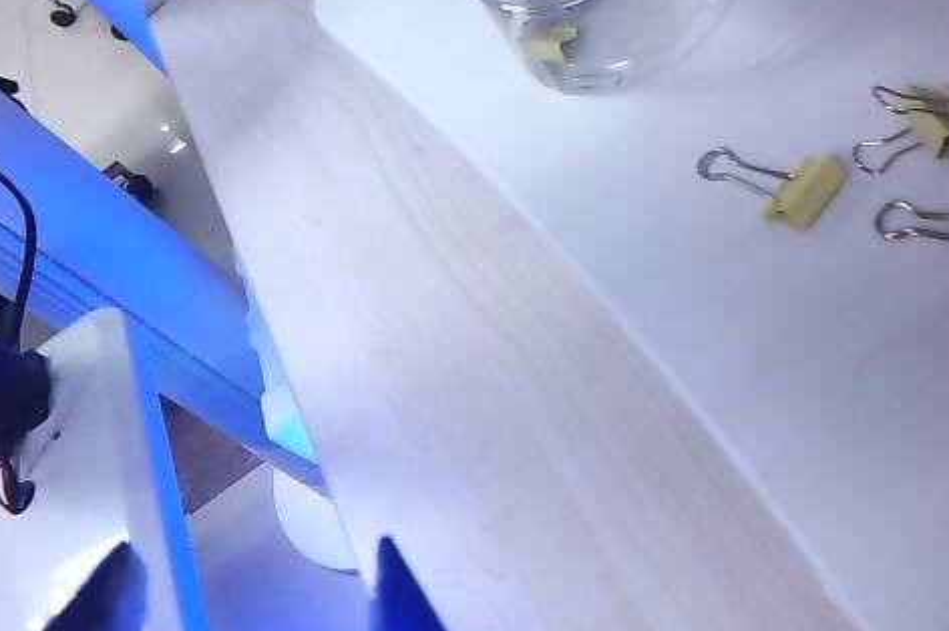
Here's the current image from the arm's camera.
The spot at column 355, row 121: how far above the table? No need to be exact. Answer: around 0 centimetres
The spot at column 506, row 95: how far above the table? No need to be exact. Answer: around 6 centimetres
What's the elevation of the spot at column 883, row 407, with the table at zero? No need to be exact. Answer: around 6 centimetres
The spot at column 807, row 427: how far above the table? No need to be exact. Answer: around 6 centimetres
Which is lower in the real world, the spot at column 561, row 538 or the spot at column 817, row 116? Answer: the spot at column 561, row 538
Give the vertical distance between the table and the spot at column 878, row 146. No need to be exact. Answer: around 6 centimetres
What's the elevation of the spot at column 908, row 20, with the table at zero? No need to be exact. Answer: around 7 centimetres
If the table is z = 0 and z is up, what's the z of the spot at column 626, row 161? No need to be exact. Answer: around 6 centimetres
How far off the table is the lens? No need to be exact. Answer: around 35 centimetres
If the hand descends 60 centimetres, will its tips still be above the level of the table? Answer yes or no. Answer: no
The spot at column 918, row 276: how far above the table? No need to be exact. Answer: around 6 centimetres
